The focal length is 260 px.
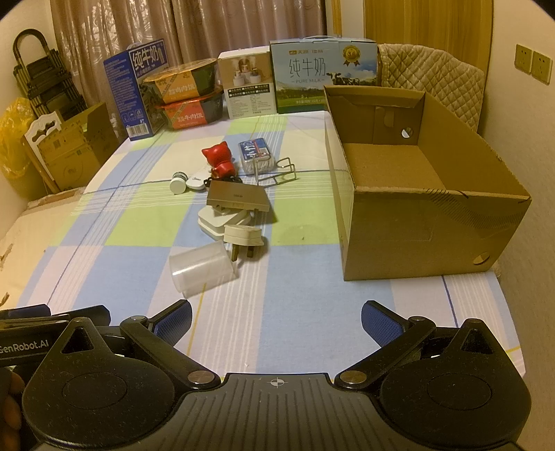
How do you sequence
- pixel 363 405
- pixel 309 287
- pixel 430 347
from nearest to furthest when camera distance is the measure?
pixel 363 405, pixel 430 347, pixel 309 287

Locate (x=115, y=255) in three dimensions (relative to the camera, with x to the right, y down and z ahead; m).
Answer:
(-0.250, 0.024, 0.347)

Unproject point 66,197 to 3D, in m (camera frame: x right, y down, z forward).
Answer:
(-1.098, -0.224, 1.017)

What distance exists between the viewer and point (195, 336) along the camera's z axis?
254mm

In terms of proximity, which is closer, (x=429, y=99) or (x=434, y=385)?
(x=434, y=385)

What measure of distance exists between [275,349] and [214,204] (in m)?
0.194

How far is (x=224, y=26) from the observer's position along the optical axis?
43.82 inches

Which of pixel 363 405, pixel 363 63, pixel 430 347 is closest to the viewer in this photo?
pixel 363 405

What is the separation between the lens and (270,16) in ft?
3.419

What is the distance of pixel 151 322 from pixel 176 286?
20.1 cm

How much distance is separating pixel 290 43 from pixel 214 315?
23.15 inches

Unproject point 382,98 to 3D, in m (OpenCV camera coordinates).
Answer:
(0.195, -0.263, 0.400)

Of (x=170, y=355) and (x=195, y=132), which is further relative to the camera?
(x=195, y=132)

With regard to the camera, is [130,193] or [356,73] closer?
[130,193]

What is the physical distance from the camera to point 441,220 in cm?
20.3

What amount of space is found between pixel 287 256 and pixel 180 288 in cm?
13.3

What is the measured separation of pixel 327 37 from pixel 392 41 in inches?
9.11

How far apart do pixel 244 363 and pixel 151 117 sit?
678 mm

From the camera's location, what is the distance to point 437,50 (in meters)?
0.519

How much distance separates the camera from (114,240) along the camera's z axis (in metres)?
0.372

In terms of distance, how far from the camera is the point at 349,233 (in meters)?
0.230

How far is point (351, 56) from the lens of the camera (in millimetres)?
499

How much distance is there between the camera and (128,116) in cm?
58.0
